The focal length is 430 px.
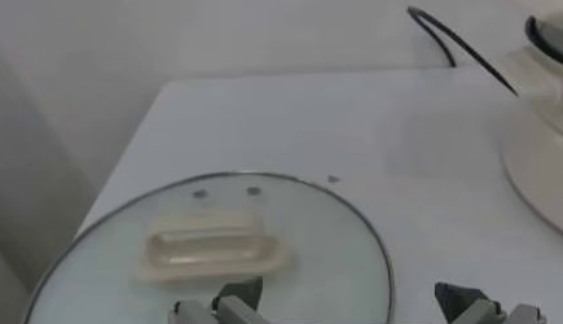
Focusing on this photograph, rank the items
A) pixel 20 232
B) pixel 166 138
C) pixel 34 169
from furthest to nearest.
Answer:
pixel 20 232, pixel 34 169, pixel 166 138

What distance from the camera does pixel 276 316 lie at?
30.6 cm

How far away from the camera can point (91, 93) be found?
686mm

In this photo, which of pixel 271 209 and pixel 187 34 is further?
pixel 187 34

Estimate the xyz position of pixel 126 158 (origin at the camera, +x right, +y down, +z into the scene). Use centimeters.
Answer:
(-17.5, -0.3, 50.7)

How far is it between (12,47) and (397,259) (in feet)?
2.011

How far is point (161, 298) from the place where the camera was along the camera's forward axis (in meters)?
0.325

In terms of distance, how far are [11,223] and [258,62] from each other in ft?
1.879

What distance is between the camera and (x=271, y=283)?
1.086 ft

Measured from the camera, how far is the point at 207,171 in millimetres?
470

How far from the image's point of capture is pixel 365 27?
1.997 ft

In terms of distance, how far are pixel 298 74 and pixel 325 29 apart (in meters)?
0.077

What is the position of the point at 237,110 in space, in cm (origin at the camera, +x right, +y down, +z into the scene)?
(-5.6, -6.6, 57.5)

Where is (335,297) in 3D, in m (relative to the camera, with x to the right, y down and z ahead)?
(0.041, 0.102, 0.314)

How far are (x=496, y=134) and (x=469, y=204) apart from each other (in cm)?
13.7

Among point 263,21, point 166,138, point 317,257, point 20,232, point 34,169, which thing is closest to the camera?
point 317,257

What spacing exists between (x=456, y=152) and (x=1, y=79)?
652mm

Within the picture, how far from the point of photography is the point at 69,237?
0.859 metres

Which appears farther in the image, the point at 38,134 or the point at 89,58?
the point at 38,134

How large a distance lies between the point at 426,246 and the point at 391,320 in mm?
86

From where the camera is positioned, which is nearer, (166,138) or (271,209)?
(271,209)

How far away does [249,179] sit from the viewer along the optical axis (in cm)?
44.0

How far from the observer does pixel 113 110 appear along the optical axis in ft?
2.298
